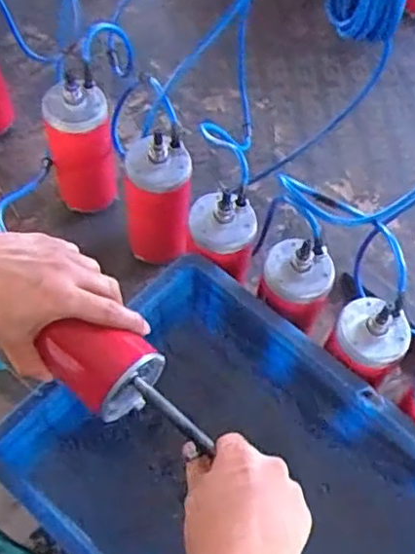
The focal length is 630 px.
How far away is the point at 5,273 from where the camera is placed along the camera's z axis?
20.16 inches

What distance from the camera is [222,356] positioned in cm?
67.4

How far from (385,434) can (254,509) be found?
21.8 cm

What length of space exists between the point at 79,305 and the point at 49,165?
1.158 ft

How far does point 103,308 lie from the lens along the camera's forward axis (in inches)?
21.31

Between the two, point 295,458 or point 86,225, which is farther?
point 86,225

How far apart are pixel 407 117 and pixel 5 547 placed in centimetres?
83.0

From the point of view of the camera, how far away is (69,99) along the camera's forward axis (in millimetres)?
737

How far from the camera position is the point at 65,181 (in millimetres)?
815

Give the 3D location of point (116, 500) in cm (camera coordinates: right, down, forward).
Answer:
(-9.1, 22.4, 62.8)

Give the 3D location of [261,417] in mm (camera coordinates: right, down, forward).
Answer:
(57, 148, 657)

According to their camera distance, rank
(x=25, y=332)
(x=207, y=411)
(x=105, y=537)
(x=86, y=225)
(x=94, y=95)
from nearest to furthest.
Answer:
(x=25, y=332) → (x=105, y=537) → (x=207, y=411) → (x=94, y=95) → (x=86, y=225)

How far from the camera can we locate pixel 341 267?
877 millimetres

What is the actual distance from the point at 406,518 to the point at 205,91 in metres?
0.695

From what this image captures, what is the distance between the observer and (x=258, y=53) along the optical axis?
101.1 centimetres

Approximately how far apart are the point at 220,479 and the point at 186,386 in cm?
22.7

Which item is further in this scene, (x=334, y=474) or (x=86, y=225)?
(x=86, y=225)

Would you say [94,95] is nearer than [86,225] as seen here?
Yes

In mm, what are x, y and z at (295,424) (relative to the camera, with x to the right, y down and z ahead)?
(91, 152, 645)

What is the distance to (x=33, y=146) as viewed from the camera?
892 millimetres

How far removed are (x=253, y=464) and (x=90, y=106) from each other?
1.536ft

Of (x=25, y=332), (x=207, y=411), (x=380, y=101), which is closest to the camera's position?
(x=25, y=332)

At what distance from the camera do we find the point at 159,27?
113.3 centimetres
